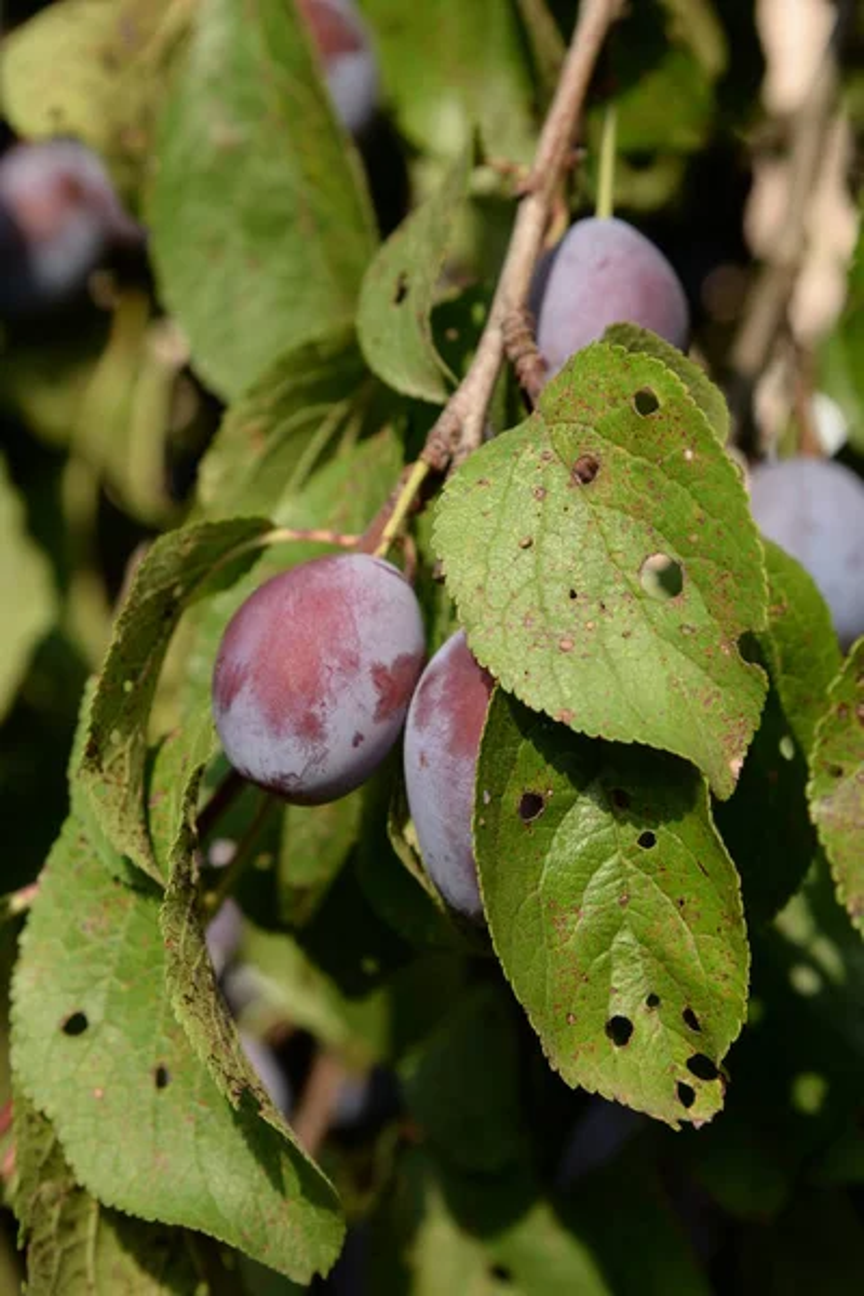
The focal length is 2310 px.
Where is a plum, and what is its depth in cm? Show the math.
Position in the image: (448, 770)
Endpoints: (448, 640), (454, 908)
Apparent span = sqrt((454 - 448)**2 + (908 - 640)**2) = 268 px
True span ~ 3.8 cm
Distance from the camera = focal length * true span / apparent span = 2310 * 3.8 / 268 = 32.8 cm
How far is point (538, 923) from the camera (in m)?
0.324
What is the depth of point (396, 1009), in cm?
50.0
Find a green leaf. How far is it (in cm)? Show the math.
Position in the image: (147, 1078)
Endpoints: (35, 901), (294, 1277)
Apparent span = sqrt((294 - 35)**2 + (1277 - 901)**2) = 457 px
True span ~ 7.1 cm
Distance from the camera = focal length * true span / apparent span = 2310 * 7.1 / 457 = 35.9 cm
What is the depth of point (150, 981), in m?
0.363
